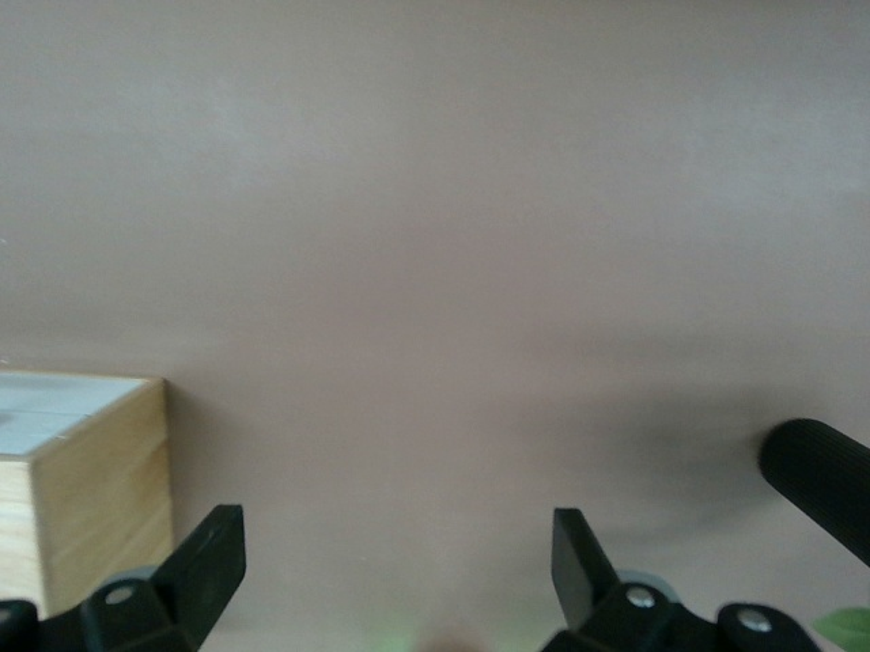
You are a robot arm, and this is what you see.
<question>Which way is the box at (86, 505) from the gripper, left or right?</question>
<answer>Left</answer>
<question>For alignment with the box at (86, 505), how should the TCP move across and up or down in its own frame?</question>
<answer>Left 30.5 cm and down 13.6 cm</answer>
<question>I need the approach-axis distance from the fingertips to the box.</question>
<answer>About 29.6 cm</answer>
